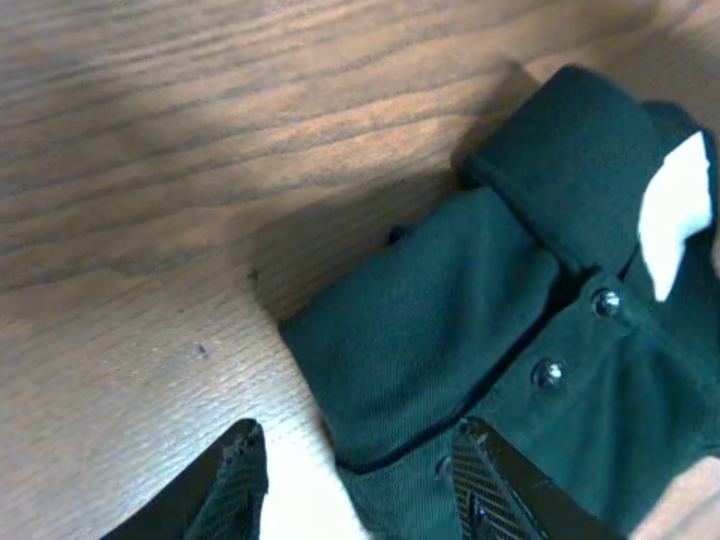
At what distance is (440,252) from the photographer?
18.9 cm

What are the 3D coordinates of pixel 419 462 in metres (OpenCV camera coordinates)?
(0.020, 0.067, 0.168)

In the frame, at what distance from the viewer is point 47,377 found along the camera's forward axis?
0.181 metres

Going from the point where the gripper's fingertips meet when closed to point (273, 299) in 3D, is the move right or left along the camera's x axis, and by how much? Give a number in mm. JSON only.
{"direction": "left", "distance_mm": 37}

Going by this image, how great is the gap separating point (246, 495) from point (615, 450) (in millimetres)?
179

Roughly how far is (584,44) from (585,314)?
190 mm

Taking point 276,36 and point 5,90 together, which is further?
point 276,36

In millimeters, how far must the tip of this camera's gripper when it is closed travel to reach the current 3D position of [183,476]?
37

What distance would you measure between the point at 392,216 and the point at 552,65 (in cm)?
14.0

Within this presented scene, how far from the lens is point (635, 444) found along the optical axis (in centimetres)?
20.1

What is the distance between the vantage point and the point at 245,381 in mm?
202

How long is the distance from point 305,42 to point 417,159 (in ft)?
0.255

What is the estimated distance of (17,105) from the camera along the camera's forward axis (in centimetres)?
19.1

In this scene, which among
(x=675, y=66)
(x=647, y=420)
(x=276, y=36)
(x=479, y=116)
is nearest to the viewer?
(x=647, y=420)

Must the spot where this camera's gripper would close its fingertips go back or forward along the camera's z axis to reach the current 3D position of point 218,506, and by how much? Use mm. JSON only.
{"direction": "back", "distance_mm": 29}

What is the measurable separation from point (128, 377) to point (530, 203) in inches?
6.83

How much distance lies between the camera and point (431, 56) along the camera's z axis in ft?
0.831

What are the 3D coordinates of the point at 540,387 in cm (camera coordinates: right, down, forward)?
(6.6, 4.3, 17.8)

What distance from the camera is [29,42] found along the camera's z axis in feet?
0.642

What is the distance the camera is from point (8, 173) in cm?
18.7

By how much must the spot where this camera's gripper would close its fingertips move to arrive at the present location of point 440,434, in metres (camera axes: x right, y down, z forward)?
(0.029, 0.023, 0.074)

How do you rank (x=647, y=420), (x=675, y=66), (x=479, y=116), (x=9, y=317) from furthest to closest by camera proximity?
(x=675, y=66) → (x=479, y=116) → (x=647, y=420) → (x=9, y=317)

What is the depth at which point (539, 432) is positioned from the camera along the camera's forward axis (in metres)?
0.181

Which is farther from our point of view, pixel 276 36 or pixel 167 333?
pixel 276 36

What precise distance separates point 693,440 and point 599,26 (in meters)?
0.238

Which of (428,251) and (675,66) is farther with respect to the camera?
(675,66)

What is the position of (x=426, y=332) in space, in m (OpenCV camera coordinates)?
(0.025, 0.023, 0.181)
